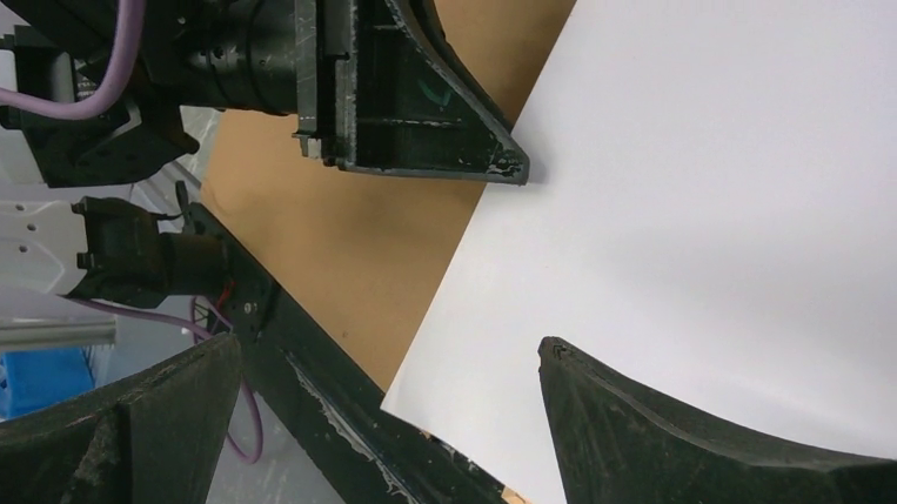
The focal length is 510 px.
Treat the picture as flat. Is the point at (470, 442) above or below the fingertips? below
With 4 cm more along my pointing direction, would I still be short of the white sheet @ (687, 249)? yes
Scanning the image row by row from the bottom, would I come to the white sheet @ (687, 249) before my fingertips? no
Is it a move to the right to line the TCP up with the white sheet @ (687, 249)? yes
